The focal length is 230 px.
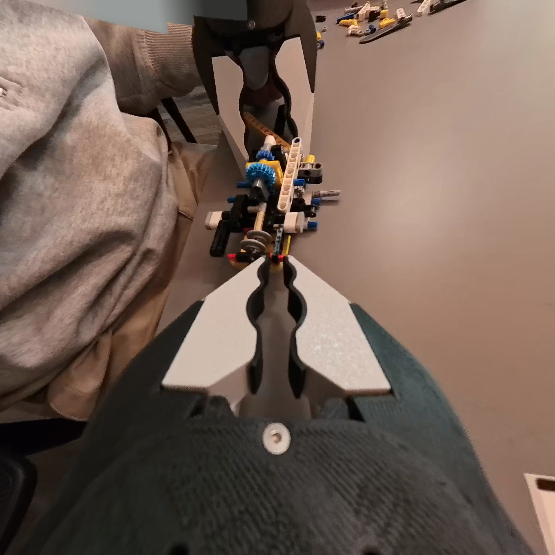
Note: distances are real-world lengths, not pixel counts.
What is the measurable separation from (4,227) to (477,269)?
0.341 m

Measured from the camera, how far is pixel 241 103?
0.689 ft

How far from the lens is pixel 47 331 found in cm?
18.9

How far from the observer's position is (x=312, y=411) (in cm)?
14.1

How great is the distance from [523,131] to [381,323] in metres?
0.203

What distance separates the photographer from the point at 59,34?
0.643ft

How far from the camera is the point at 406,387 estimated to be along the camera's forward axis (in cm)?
6.4

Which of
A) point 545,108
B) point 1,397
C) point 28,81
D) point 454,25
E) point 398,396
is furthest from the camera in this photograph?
point 454,25

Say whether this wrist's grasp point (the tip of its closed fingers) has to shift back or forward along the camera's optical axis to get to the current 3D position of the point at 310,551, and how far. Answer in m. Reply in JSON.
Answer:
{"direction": "back", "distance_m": 0.116}

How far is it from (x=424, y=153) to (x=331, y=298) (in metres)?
0.193

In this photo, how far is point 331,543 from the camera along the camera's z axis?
0.037 m

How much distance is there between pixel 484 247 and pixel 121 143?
29.0 centimetres

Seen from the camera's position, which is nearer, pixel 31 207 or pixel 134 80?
pixel 31 207

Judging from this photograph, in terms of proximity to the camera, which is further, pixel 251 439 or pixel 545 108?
pixel 545 108

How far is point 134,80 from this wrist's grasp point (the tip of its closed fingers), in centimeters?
34.2

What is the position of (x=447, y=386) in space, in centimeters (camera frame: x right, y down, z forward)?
(9.7, 6.2, 13.3)

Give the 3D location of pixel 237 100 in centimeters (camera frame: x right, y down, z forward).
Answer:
(-3.5, -15.5, 20.4)

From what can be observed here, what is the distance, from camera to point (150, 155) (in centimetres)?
21.5

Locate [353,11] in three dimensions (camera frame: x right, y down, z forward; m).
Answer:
(0.109, -0.380, 0.332)

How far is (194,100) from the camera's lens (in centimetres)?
178.4

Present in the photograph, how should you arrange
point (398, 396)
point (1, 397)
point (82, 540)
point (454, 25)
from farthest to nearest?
point (454, 25), point (1, 397), point (398, 396), point (82, 540)

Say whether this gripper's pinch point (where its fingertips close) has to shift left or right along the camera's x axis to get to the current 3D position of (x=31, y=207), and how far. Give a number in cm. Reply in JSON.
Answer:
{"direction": "left", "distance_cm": 19.1}

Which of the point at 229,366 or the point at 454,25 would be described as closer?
the point at 229,366

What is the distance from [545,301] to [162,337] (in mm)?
207

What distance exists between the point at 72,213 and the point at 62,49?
0.141m

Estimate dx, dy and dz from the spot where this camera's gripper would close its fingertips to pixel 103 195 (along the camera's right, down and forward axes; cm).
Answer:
(-14.0, -5.2, 3.5)

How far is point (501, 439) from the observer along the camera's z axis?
0.118 metres
